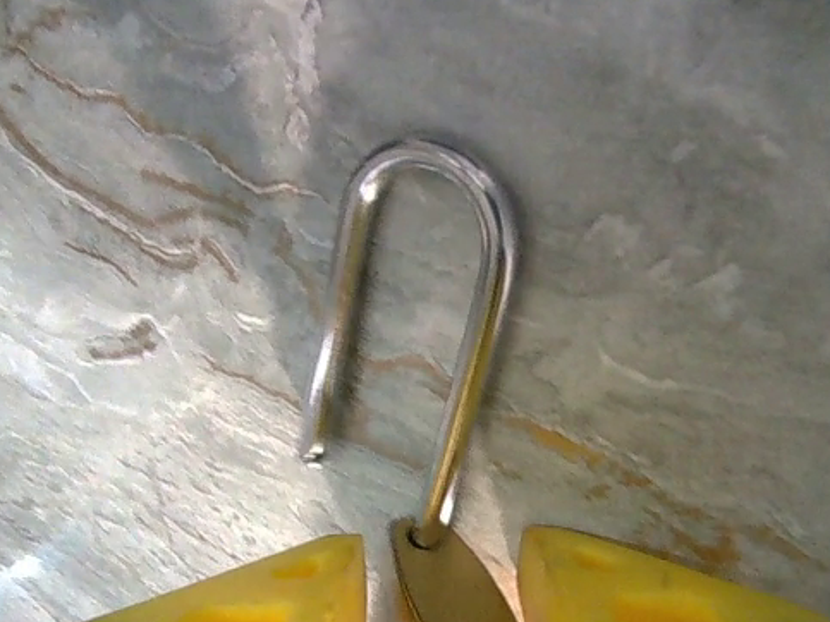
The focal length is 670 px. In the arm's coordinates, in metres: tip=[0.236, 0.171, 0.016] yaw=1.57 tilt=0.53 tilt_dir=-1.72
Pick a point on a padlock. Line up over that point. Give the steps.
Padlock: at (464, 408)
Spot straight below the gripper: (449, 562)
Error right in the picture: about 0.001 m
Error up in the picture: about 0.023 m
Picture right, in the arm's axes = (cos(yaw), sin(yaw)) = (cos(1.57), sin(1.57)) = (0.001, 1.000)
Picture up, in the arm's axes = (-sin(yaw), cos(yaw)) = (-1.000, 0.001)
Move = error right * picture right + error up * picture up = 0.001 * (0.001, 1.000) + 0.023 * (-1.000, 0.001) = (-0.023, 0.001) m
Target = tip + move = (0.236, 0.171) + (-0.023, 0.001) = (0.213, 0.172) m
Distance to move = sqrt((-0.023)^2 + 0.001^2) = 0.023 m
Lined up to begin with (within 0.02 m)? 0.023 >= 0.02, so no
